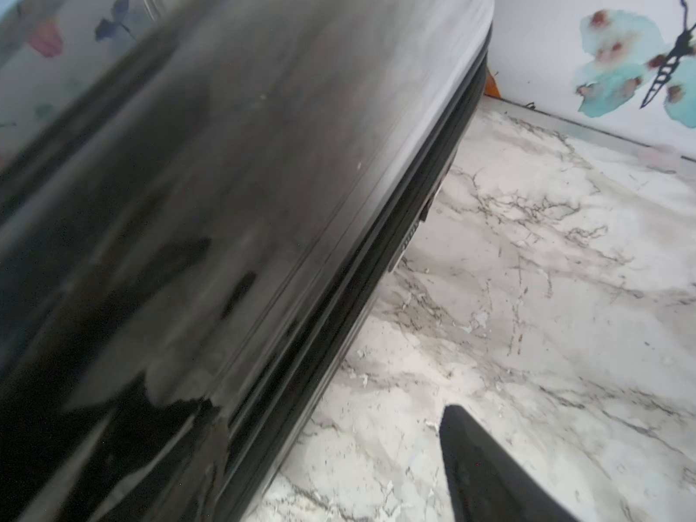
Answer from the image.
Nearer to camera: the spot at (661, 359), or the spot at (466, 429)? the spot at (466, 429)
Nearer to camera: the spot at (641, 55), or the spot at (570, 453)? the spot at (570, 453)
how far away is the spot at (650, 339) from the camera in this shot 24.1 cm
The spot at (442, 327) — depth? 25.7 cm
